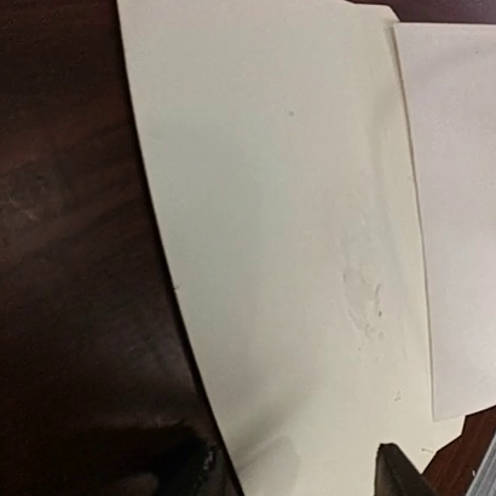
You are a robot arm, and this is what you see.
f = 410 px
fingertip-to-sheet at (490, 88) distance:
16.6 cm
